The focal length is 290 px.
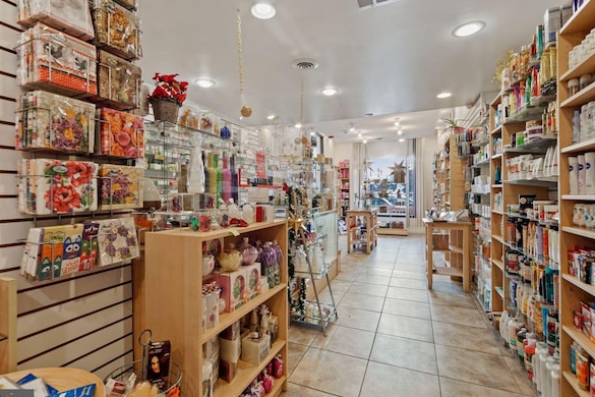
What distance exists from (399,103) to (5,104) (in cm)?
485

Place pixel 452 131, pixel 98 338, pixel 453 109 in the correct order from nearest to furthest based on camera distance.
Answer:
pixel 98 338, pixel 452 131, pixel 453 109

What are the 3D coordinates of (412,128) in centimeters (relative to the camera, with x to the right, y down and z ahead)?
(313, -191, 812)

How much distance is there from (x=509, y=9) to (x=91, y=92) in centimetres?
294

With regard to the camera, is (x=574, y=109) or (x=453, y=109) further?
(x=453, y=109)

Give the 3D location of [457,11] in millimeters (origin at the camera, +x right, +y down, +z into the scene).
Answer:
(1262, -1479, 2351)

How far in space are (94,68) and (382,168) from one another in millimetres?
10211

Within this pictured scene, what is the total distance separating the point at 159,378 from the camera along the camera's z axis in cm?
121

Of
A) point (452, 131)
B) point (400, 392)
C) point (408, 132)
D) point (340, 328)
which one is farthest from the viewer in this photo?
point (408, 132)

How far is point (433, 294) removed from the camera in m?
4.03

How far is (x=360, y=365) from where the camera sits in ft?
7.93

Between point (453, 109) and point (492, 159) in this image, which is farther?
point (453, 109)

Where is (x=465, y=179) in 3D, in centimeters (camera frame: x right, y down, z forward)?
(264, -30, 471)

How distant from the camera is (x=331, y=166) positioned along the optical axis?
478cm

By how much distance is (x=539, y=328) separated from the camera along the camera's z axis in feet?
6.92

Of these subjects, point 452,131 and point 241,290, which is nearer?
point 241,290

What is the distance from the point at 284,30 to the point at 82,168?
2.10 meters

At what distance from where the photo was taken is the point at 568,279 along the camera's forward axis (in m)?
1.63

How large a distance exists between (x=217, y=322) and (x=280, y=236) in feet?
2.66

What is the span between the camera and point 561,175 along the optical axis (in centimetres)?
166

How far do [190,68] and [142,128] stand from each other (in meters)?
2.33

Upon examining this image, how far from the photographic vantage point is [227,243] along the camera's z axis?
1838mm

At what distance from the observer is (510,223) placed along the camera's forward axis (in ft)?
8.64
